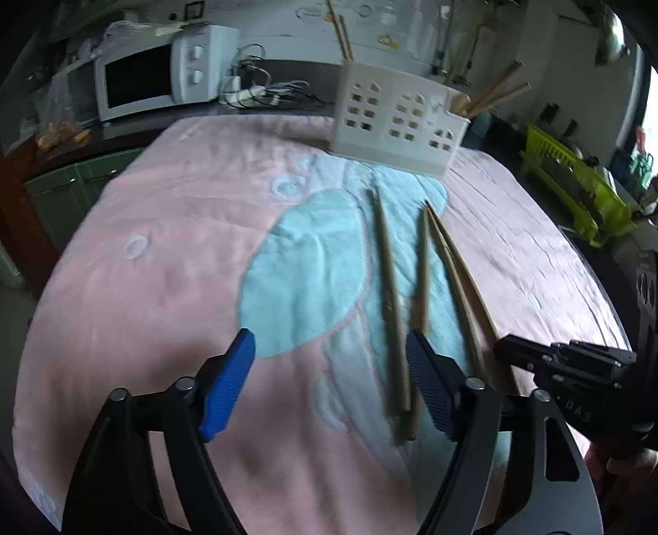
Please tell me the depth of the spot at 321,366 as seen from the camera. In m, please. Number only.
0.146

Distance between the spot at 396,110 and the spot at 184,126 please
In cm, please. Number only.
39.1

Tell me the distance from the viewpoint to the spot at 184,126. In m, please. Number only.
0.378

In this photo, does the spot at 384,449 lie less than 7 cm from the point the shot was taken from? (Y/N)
N

